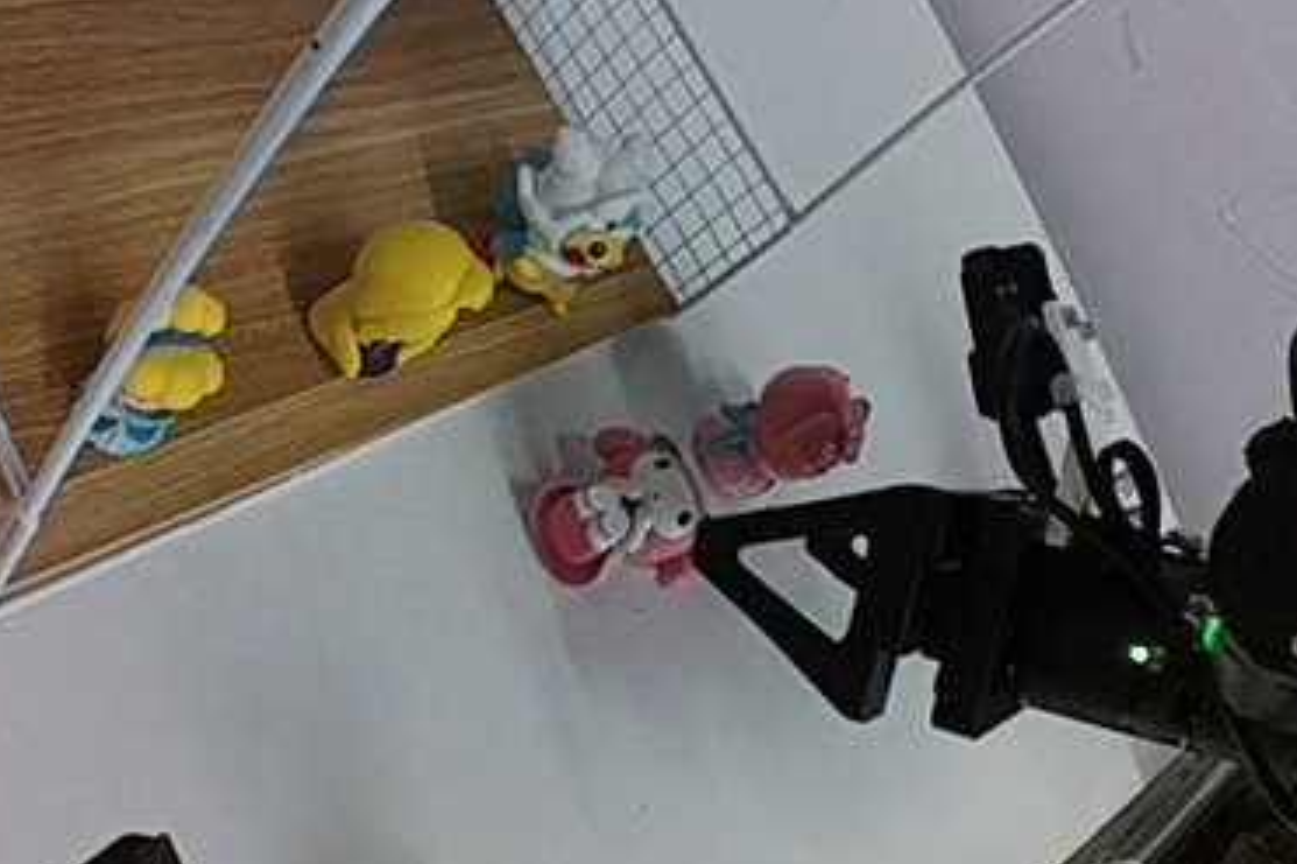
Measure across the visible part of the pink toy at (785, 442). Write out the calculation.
Real size ≈ 3.5 cm
Edge pixels: (768, 386), (796, 476)
Apparent size = sqrt((796 - 768)^2 + (476 - 386)^2) = 94 px
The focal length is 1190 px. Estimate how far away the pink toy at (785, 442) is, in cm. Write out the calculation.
Distance = focal length * real size / apparent size = 1190 * 3.5 / 94 = 44.3 cm
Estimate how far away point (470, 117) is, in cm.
44.5
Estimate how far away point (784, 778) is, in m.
0.407
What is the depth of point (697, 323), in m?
0.497
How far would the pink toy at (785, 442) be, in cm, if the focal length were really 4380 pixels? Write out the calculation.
Distance = focal length * real size / apparent size = 4380 * 3.5 / 94 = 163.1 cm
